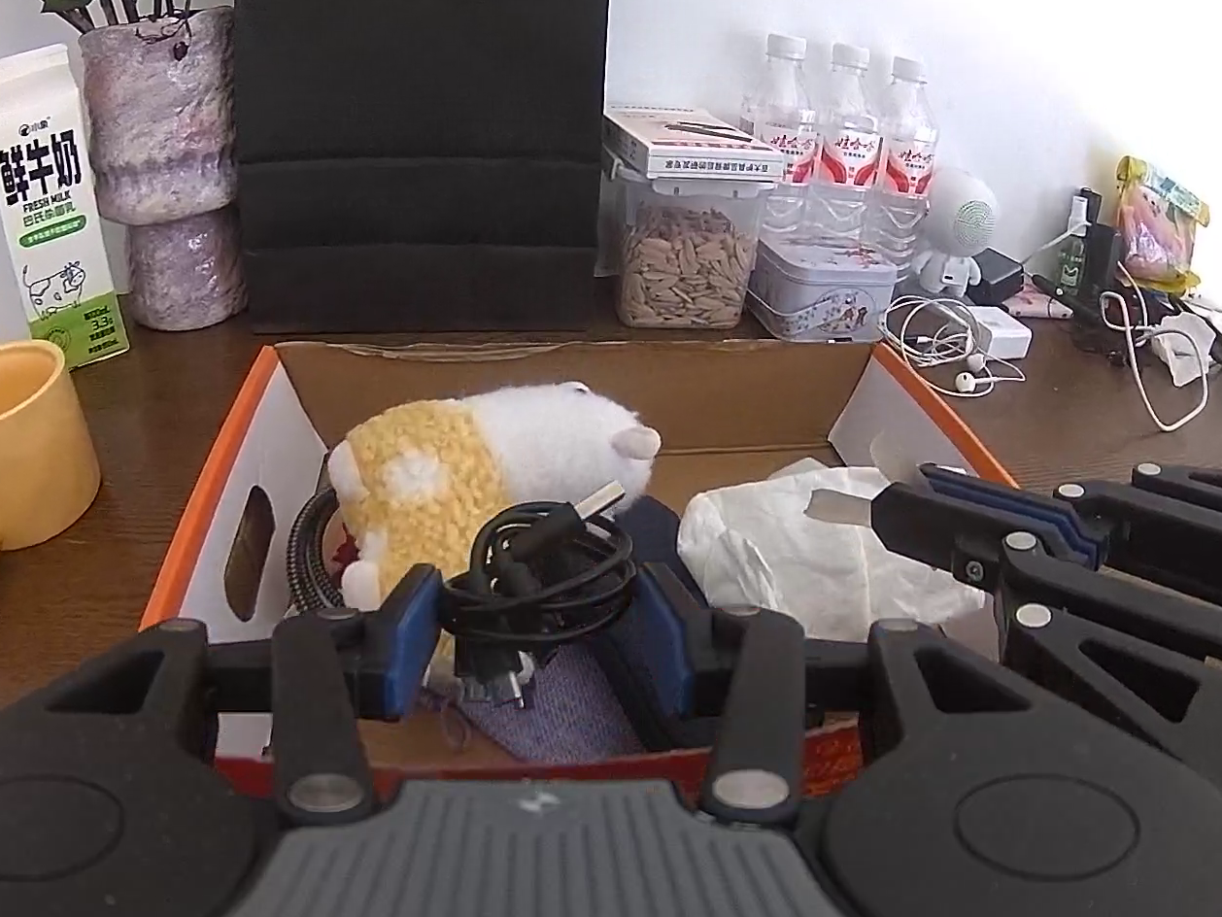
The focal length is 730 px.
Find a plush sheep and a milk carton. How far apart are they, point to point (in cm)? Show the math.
Plush sheep: pixel (424, 474), depth ≈ 23.7 cm
Milk carton: pixel (35, 127), depth ≈ 36.7 cm
Gap across the image ≈ 35.9 cm
Depth gap = 36.7 − 23.7 = 13.0 cm
Distance = √(gap across the image² + depth gap²) = √(35.9² + 13.0²) = 38.2 cm
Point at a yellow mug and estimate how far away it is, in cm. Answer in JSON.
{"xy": [13, 474], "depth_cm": 28.2}
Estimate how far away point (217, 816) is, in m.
0.052
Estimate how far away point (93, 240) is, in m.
0.430
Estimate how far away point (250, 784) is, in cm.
15.4
